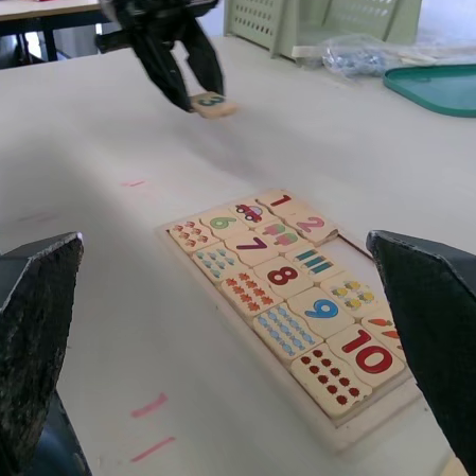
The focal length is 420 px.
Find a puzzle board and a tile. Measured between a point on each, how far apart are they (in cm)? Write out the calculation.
Puzzle board: at (289, 280), depth ≈ 28.0 cm
Tile: at (330, 381), depth ≈ 21.8 cm
Offset across the image ≈ 4.5 cm
Depth offset = 28.0 − 21.8 = 6.2 cm
Total distance = √(offset across the image² + depth offset²) = √(4.5² + 6.2²) = 7.7 cm
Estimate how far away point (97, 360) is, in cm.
23.9
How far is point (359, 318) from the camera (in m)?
0.252
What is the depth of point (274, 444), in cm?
19.6
